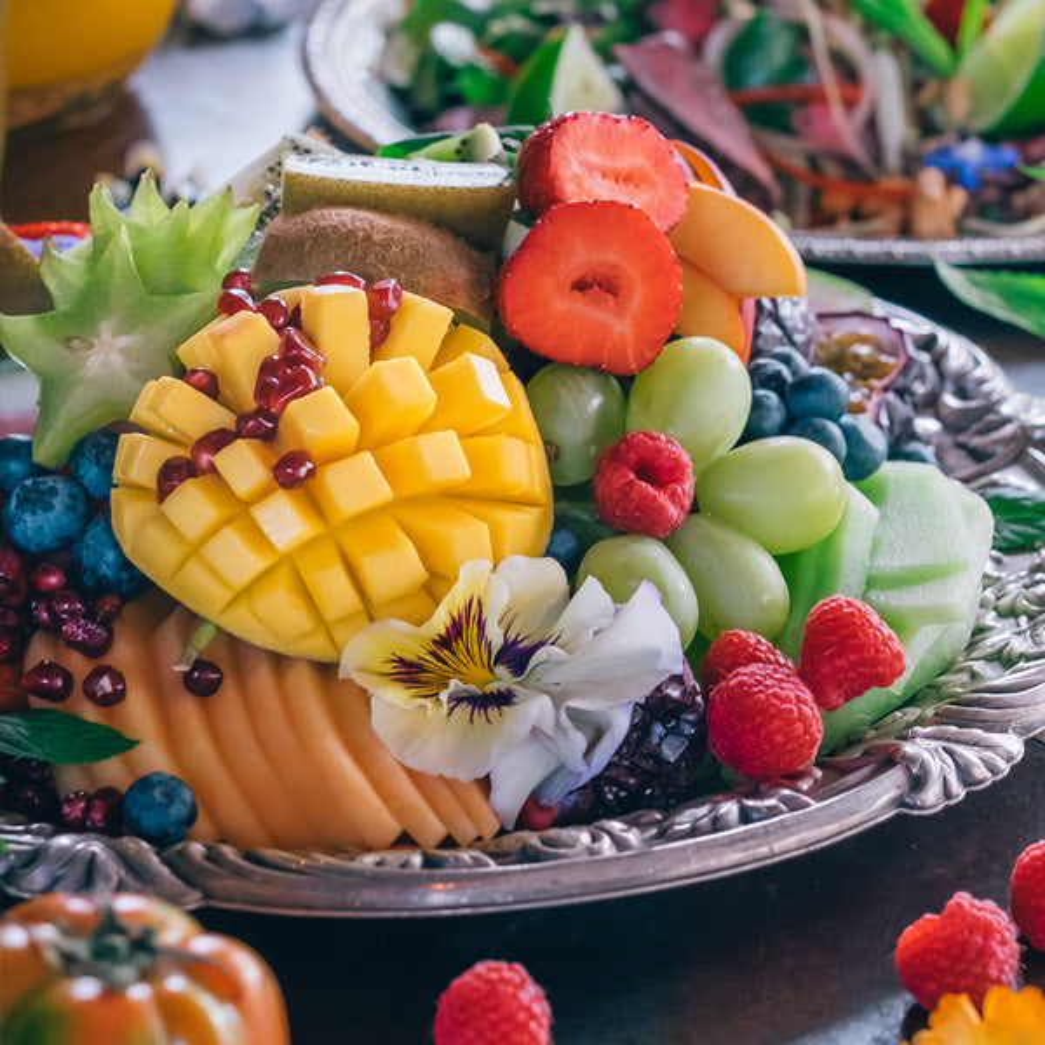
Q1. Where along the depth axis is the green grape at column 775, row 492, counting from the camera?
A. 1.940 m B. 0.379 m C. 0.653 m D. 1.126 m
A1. B

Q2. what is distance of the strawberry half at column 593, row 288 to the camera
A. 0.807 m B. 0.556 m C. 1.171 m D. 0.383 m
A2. D

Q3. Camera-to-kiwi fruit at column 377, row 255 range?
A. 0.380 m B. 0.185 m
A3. A

